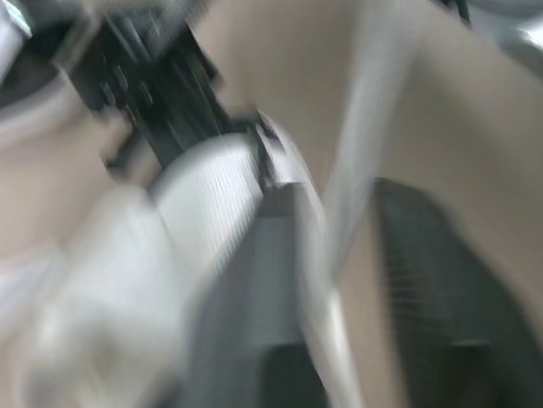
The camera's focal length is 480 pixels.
### Depth of the spot at pixel (475, 60) from the viewer? No need to be exact. Answer in a sentence.
It's about 8 inches away.

### Say the depth of the spot at pixel (281, 210). No need to be exact. Tell me briefly.
Estimated at 3 inches.

### farther from camera: the spot at pixel (491, 84) than the spot at pixel (409, 203)? (yes/no)
yes

### Is the spot at pixel (454, 244) more remote from the camera than the spot at pixel (144, 123)? (yes/no)
no

### Tell me the distance from the viewpoint to the spot at pixel (184, 128). No need to be exact. Answer in a sentence.
I'd estimate 7 inches.

